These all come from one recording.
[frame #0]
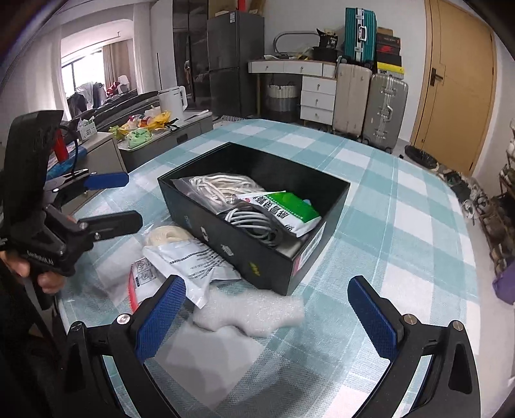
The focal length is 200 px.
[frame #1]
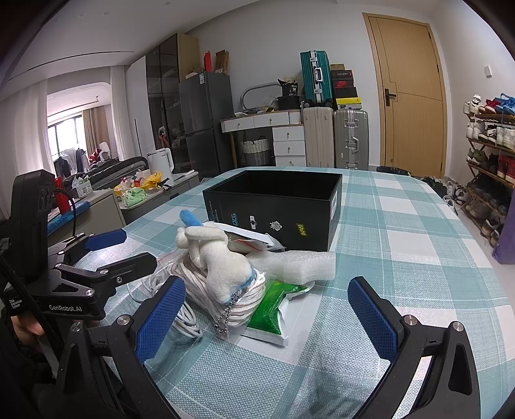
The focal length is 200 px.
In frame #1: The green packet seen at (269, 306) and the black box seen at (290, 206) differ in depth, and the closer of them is the green packet.
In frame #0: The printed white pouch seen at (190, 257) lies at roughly 6.4 inches from the camera.
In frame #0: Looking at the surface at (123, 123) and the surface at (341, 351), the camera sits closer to the surface at (341, 351).
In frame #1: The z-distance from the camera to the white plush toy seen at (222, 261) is 5.5 inches.
